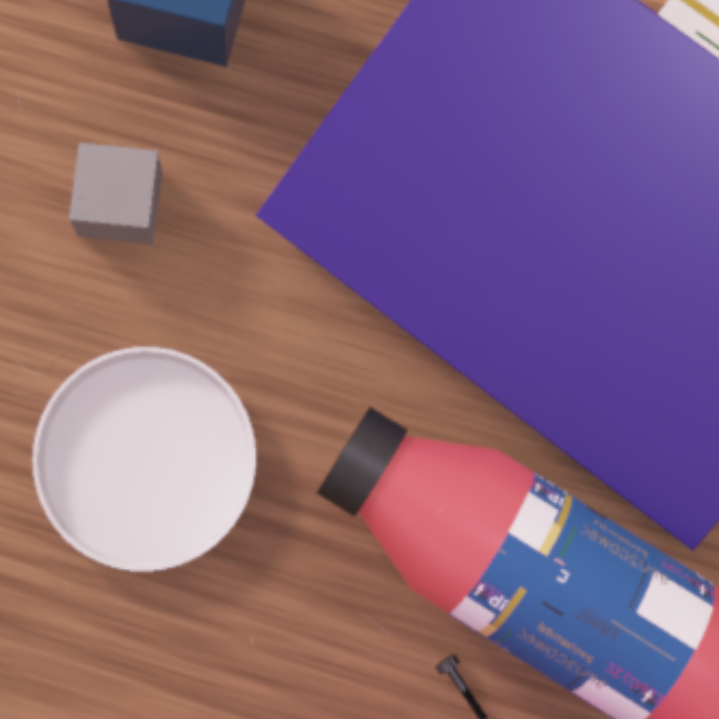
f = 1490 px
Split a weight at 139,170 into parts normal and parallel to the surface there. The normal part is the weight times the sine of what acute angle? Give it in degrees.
90
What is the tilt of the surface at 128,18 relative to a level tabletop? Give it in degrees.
90
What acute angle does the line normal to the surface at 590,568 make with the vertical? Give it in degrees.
15
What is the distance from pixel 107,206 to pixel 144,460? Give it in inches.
3
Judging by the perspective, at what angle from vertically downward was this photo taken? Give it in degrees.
9
